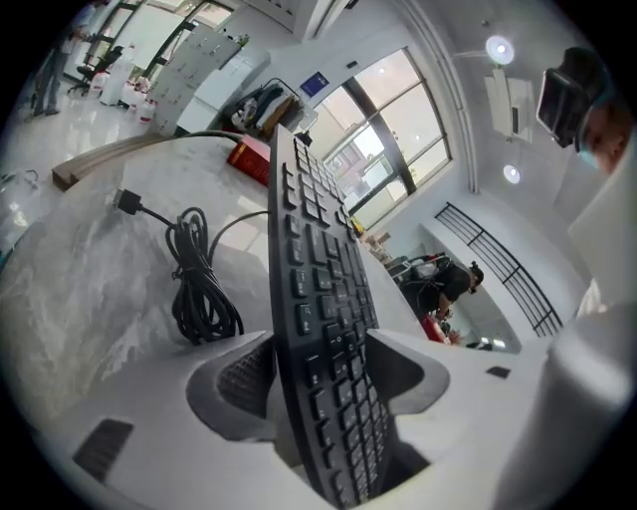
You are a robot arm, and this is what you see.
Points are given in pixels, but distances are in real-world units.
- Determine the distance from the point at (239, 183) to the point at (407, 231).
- About 5.33 m.
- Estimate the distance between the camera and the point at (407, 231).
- About 4.55 m.
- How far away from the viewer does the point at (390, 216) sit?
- About 4.14 m.
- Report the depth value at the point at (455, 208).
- About 3.92 m.
